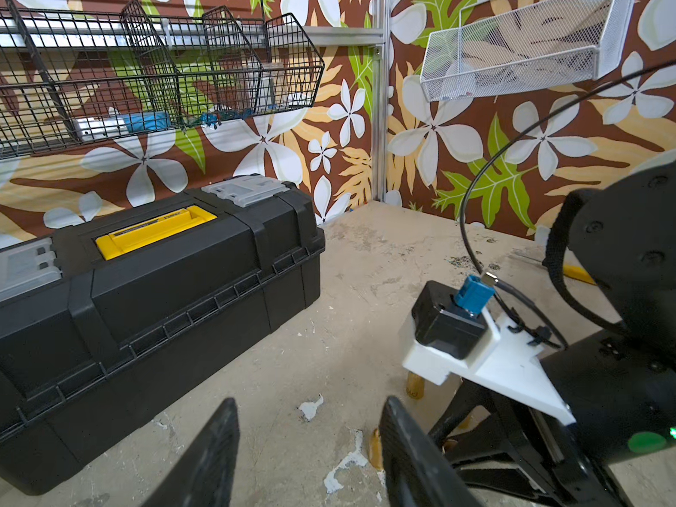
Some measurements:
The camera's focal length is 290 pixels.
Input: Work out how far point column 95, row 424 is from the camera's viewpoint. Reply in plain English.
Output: Point column 95, row 424 appears at a camera distance of 10.6in.
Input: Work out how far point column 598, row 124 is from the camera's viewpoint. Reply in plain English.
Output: Point column 598, row 124 appears at a camera distance of 21.5in.
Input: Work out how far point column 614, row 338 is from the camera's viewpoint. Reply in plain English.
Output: Point column 614, row 338 appears at a camera distance of 7.0in.
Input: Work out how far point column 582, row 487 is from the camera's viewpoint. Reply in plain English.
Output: Point column 582, row 487 appears at a camera distance of 5.9in.
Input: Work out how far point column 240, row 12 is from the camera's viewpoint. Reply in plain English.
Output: Point column 240, row 12 appears at a camera distance of 19.0in.
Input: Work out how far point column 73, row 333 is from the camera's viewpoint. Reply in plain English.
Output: Point column 73, row 333 appears at a camera distance of 9.1in.
